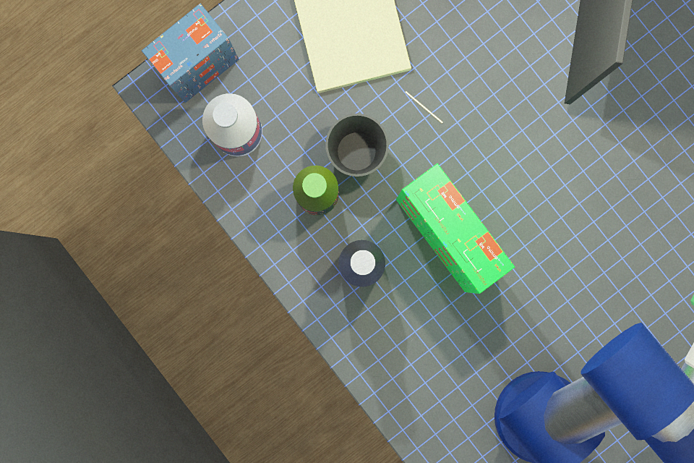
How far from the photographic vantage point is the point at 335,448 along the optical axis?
108.29 inches

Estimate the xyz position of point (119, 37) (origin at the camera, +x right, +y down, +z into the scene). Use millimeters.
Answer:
(-460, -391, 2779)

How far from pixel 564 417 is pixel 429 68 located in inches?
20.70

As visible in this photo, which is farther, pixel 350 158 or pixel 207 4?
pixel 207 4

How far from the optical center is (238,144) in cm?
176.0

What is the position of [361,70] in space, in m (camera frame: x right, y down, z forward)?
(0.020, -0.220, 1.883)

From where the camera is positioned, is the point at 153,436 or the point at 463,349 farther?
the point at 153,436

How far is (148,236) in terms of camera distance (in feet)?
9.071

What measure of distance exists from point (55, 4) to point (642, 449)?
1.538 metres

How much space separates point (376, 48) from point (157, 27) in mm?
1004

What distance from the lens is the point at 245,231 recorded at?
189.6cm

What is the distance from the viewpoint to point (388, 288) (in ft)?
6.214

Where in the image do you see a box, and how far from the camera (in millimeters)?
(191,53), 1733 millimeters

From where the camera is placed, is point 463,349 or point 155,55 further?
point 463,349

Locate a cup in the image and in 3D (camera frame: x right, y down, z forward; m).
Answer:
(357,145), at (0.014, -0.119, 1.897)

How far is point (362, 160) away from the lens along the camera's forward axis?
189.6cm

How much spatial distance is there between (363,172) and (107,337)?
0.868 meters

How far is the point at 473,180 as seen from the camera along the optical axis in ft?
6.231

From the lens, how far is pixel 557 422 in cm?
170.2
